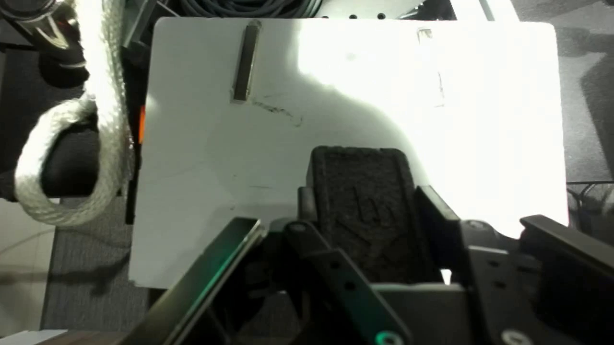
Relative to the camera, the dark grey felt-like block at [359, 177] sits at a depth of 7 inches.
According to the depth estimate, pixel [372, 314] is 3 inches from the camera.
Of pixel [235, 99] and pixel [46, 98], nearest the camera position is pixel [235, 99].
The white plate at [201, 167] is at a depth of 10 inches.
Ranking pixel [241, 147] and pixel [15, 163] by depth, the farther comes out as pixel [15, 163].
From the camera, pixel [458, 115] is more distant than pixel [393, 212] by 4 inches.
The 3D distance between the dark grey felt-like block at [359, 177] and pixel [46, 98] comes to 12 inches.
